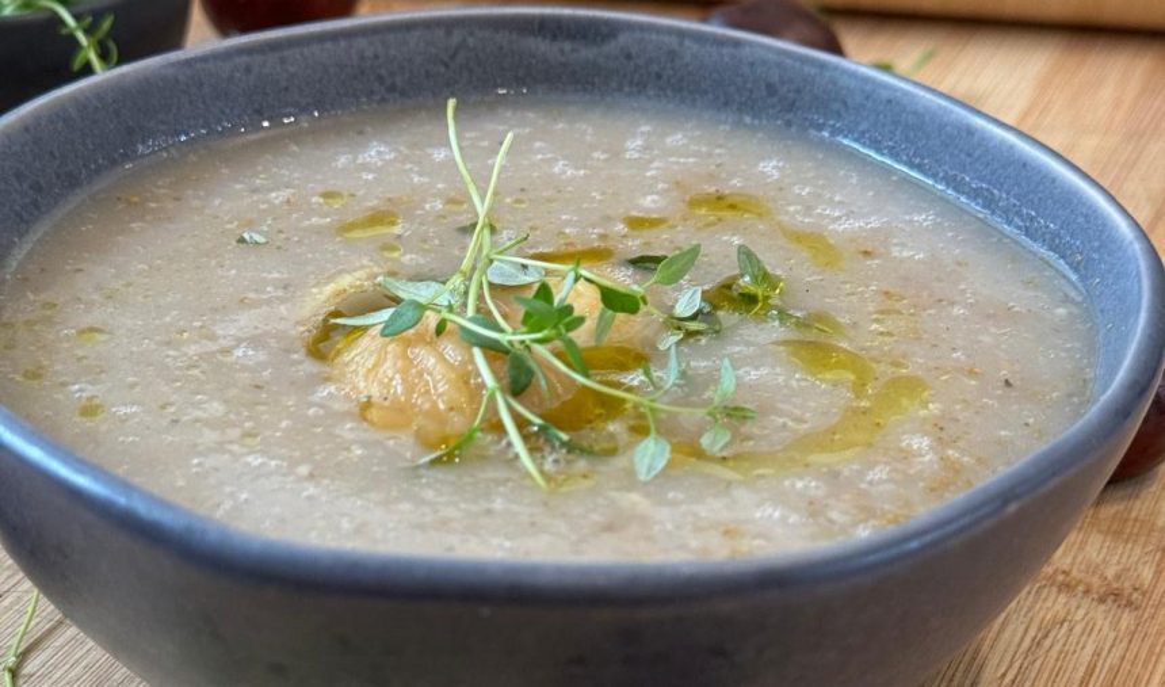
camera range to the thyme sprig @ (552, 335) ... 30 cm
